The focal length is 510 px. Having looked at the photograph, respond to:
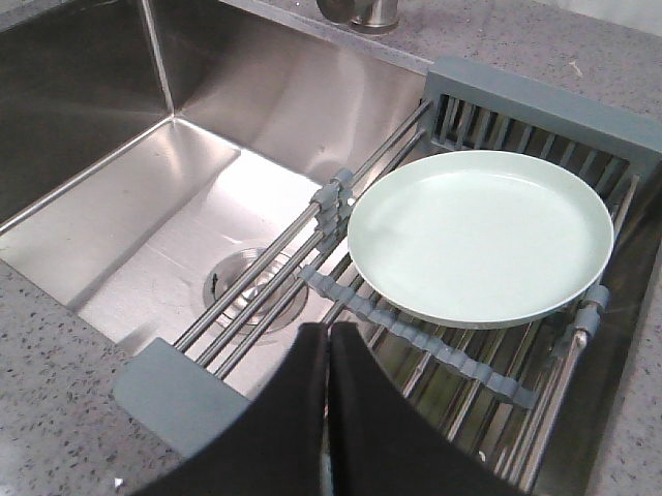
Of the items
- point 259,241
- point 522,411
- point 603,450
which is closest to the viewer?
point 603,450

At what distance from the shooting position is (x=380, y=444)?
0.227ft

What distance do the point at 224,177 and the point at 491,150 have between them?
1.144ft

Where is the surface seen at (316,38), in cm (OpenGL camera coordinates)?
(-1.6, 20.1, -51.9)

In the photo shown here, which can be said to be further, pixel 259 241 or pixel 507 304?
pixel 259 241

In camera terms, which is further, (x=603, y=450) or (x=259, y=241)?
(x=259, y=241)

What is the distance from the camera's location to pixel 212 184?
0.66 meters

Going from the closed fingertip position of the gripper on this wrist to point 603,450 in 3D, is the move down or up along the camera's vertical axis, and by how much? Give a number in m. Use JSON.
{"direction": "down", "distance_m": 0.070}

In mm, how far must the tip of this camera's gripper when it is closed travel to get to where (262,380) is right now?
383

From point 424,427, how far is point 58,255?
595 millimetres

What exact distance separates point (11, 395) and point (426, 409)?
0.24 metres

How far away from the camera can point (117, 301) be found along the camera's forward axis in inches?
21.21

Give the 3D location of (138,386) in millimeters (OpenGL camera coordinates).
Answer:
(-94, -74, -249)

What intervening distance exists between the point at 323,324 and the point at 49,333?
0.716ft

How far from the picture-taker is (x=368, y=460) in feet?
0.21

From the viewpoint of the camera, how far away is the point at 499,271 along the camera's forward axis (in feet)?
1.20

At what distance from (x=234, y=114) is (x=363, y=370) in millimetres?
620

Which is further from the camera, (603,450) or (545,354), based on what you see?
(545,354)

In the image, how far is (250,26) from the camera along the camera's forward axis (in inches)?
22.04

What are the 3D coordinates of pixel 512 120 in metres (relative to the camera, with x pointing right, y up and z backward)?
(0.154, 0.098, -0.436)

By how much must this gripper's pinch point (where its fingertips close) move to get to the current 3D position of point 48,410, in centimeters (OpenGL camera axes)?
(-13.5, -5.3, -12.3)

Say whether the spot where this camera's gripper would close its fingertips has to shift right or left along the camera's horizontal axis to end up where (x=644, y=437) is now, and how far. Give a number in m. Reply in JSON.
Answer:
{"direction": "right", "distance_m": 0.147}

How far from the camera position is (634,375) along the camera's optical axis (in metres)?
0.26

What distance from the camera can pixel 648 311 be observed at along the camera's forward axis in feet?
0.95

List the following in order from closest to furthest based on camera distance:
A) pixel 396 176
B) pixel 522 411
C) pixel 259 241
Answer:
pixel 522 411
pixel 396 176
pixel 259 241

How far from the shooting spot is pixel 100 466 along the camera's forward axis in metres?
0.23

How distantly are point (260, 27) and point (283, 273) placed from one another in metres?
0.33
